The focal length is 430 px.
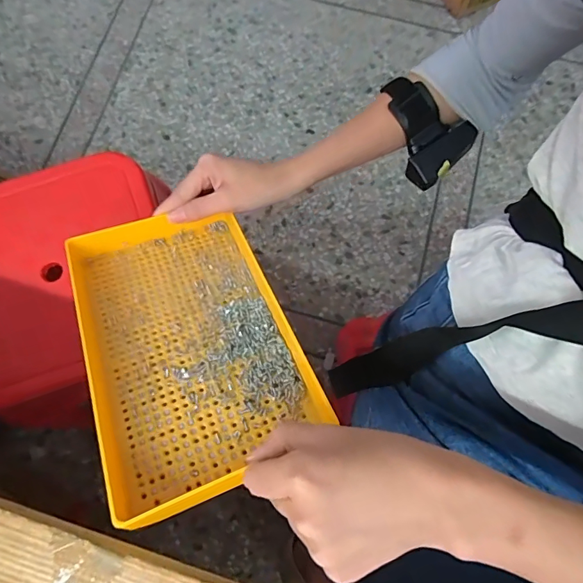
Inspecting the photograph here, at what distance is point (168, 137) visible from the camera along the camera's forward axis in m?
1.187

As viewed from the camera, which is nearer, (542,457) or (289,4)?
(542,457)

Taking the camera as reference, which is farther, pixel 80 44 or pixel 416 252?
pixel 80 44

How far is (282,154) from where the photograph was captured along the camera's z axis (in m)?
1.159

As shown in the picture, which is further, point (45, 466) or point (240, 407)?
point (45, 466)

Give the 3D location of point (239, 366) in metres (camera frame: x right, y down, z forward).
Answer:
(-0.041, 0.059, 0.334)

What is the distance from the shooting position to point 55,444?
0.992 meters

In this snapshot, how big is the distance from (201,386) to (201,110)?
1060 mm

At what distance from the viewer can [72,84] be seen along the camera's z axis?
3.980ft

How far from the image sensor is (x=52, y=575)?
0.243m

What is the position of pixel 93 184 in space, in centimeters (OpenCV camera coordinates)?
(-27.5, -15.0, 59.8)

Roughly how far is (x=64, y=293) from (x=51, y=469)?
60.2 cm

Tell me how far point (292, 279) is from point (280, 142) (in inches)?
15.11

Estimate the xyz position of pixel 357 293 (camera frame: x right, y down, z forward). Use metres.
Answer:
(0.162, 0.004, 1.057)

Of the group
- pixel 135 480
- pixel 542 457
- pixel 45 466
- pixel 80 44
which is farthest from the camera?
pixel 80 44

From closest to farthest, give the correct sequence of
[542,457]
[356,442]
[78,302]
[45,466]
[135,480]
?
[356,442] → [135,480] → [542,457] → [78,302] → [45,466]

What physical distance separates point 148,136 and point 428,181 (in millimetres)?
974

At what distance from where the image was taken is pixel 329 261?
3.524 ft

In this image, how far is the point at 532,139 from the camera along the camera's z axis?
3.652ft

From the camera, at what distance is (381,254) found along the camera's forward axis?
1.082 m

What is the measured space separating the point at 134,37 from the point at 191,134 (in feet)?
1.179

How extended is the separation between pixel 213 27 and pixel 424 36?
2.051ft

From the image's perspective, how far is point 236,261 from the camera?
15.73 inches
